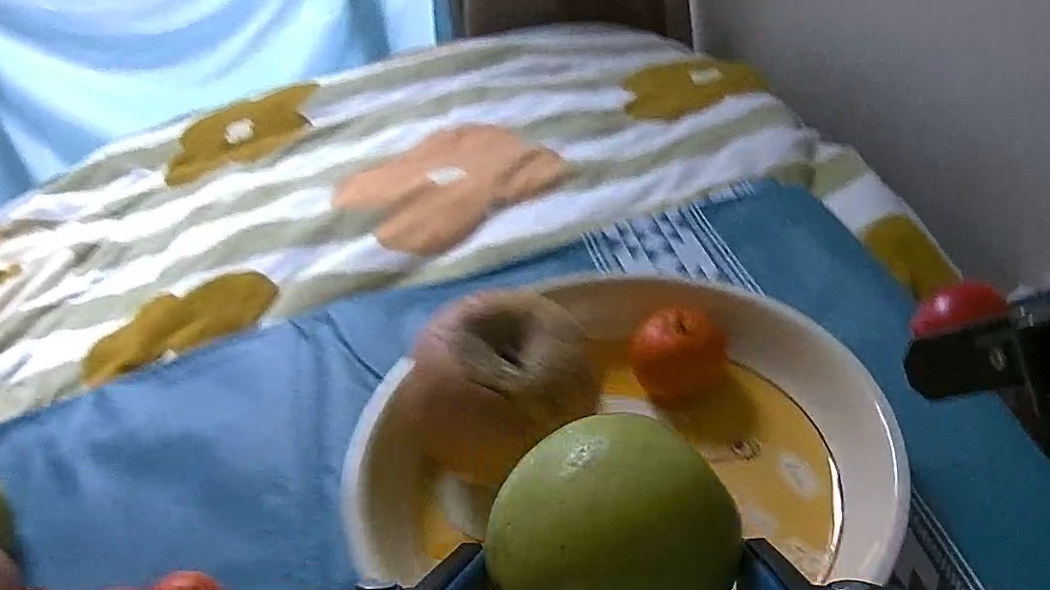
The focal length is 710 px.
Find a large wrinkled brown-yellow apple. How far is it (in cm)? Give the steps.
Position in the image: (503, 370)
Edges: (422, 435), (572, 316)
Apparent size = √((572 - 422)² + (435 - 316)²) = 191 px
Actual size ≈ 6.9 cm
Distance from the camera = focal length · actual size / apparent size = 710 · 6.9 / 191 = 25.6 cm
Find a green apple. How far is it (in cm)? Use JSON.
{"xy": [614, 542], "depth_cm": 12.4}
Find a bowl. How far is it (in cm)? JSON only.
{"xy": [798, 434], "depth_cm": 28.6}
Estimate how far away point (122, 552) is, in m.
0.261
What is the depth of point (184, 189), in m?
0.910
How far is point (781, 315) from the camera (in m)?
0.297
